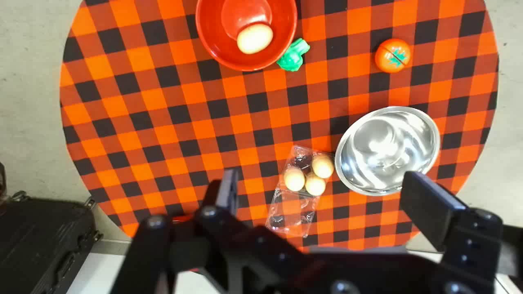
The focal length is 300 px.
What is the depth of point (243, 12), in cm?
52.9
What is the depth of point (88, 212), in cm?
149.2
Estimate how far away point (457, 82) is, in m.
0.598
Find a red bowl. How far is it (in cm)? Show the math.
Position in the image: (216, 24)
Edges: (198, 35), (293, 35)
Span in the image = 293 - 198 = 95 px
Physical span ≈ 15.8 cm
Depth = focal length * physical span / span in the image = 300 * 15.8 / 95 = 49.9 cm
